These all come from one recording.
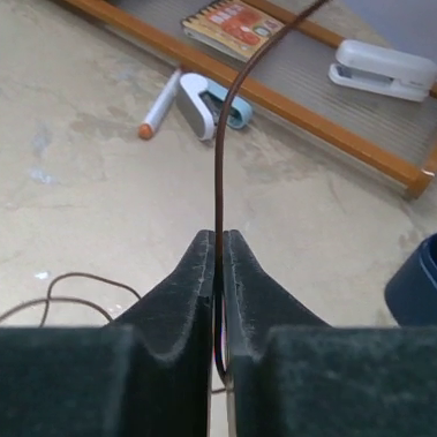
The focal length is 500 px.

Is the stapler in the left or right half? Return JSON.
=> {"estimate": "right"}
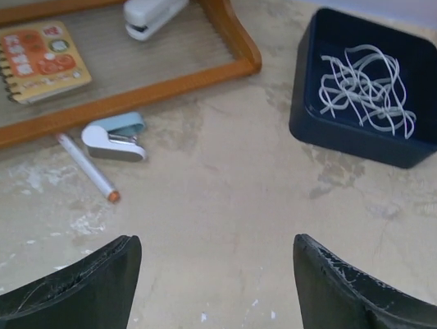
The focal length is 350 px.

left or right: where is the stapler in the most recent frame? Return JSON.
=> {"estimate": "left"}
